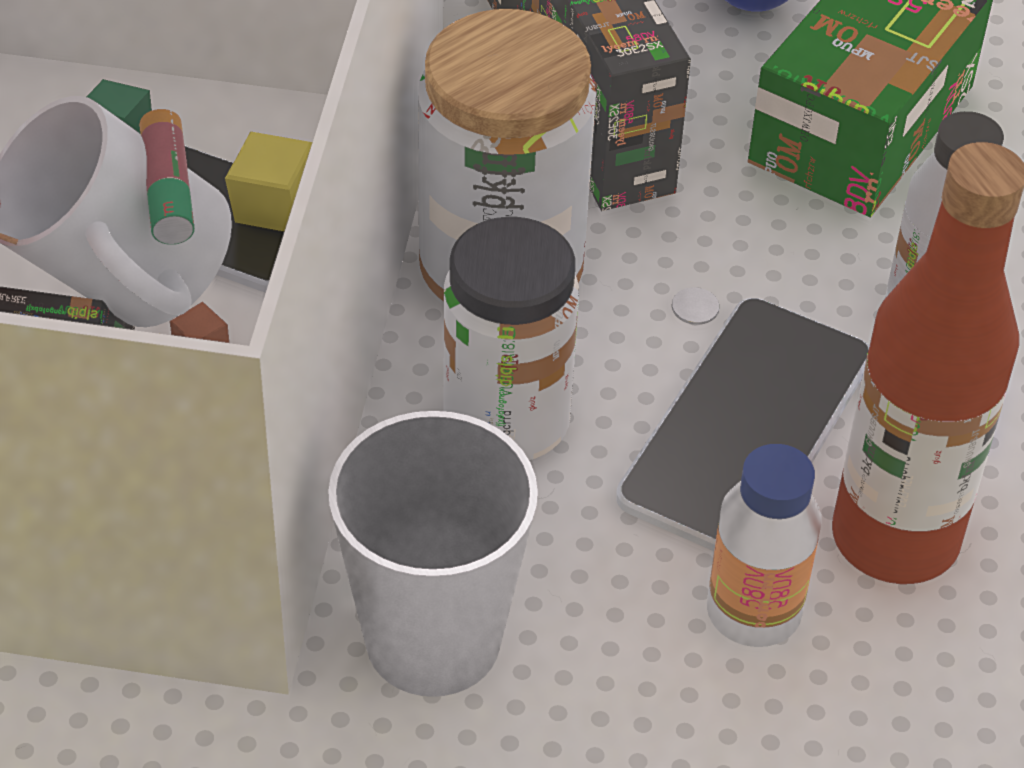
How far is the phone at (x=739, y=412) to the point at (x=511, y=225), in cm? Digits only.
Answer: 15.3
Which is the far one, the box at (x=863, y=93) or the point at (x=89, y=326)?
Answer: box at (x=863, y=93)
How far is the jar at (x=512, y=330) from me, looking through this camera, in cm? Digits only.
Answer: 101.3
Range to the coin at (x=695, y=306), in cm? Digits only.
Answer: 115.2
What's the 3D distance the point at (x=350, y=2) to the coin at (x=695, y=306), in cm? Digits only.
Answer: 23.9
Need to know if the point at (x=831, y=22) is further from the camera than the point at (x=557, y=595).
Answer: yep
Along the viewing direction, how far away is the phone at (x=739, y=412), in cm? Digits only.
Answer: 109.9
